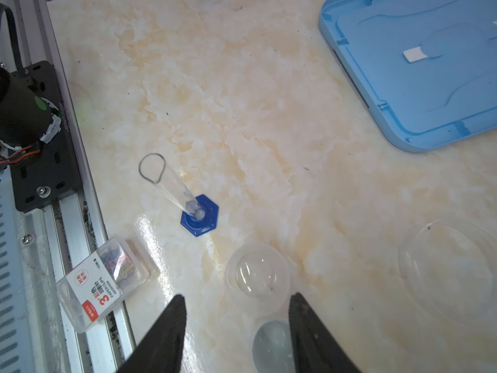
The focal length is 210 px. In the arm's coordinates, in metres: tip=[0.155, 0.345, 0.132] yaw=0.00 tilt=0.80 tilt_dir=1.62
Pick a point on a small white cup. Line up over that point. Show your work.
Small white cup: pixel (272, 346)
Spot straight below the gripper: (239, 282)
Error right in the picture ≈ 0.028 m
Error up in the picture ≈ -0.045 m
Picture right, in the arm's axes = (cos(yaw), sin(yaw)) = (cos(0.00), sin(0.00)) = (1.000, 0.000)
Picture up, in the arm's axes = (-sin(yaw), cos(yaw)) = (0.000, 1.000)
Move = error right · picture right + error up · picture up = 0.028 · (1.000, 0.000) + (-0.045) · (0.000, 1.000) = (0.028, -0.045) m
New position = tip + move = (0.155, 0.345) + (0.028, -0.045) = (0.183, 0.300) m
Distance to move = √(0.028² + (-0.045)²) = 0.053 m
Lined up before moving (within 0.02 m)? 0.053 ≥ 0.02, so no
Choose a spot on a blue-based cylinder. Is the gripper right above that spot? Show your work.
Blue-based cylinder: pixel (198, 216)
Spot straight below the gripper: (239, 282)
Error right in the picture ≈ -0.042 m
Error up in the picture ≈ 0.063 m
Picture right, in the arm's axes = (cos(yaw), sin(yaw)) = (cos(0.00), sin(0.00)) = (1.000, 0.000)
Picture up, in the arm's axes = (-sin(yaw), cos(yaw)) = (0.000, 1.000)
Move = error right · picture right + error up · picture up = -0.042 · (1.000, 0.000) + 0.063 · (0.000, 1.000) = (-0.042, 0.063) m
New position = tip + move = (0.155, 0.345) + (-0.042, 0.063) = (0.113, 0.408) m
Distance to move = √((-0.042)² + 0.063²) = 0.076 m
Lined up (within 0.02 m)? 0.076 ≥ 0.02, so no
